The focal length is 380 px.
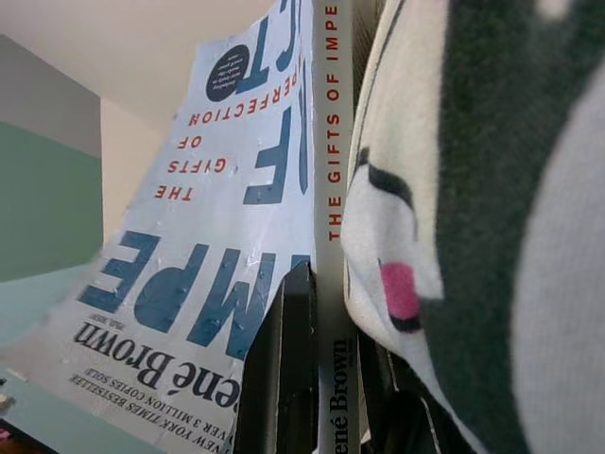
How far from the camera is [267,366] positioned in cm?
6.9

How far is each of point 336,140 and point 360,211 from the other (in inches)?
1.44

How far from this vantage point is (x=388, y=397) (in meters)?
0.065

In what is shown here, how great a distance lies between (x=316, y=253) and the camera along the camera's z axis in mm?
93

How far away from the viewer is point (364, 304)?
0.075m

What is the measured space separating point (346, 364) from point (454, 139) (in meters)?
0.059

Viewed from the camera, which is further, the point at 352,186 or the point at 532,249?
the point at 352,186

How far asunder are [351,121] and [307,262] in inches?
1.47

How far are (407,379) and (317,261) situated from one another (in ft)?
0.117

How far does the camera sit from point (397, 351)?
0.065 metres

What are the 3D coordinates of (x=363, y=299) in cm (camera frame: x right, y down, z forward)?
(1.2, 1.5, 7.5)

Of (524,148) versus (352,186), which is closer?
(524,148)

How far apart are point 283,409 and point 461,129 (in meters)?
0.052

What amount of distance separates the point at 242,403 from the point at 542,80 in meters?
0.066

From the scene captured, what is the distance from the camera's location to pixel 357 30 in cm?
10.2

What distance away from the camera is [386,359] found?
0.234 feet

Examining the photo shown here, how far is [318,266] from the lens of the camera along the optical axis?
9.2 centimetres

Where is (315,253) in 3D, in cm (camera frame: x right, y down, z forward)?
(0.3, 0.7, 9.4)

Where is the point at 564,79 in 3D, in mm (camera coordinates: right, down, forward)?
(31, -17, 46)

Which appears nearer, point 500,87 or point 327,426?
point 500,87

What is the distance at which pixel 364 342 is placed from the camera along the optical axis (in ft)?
0.281
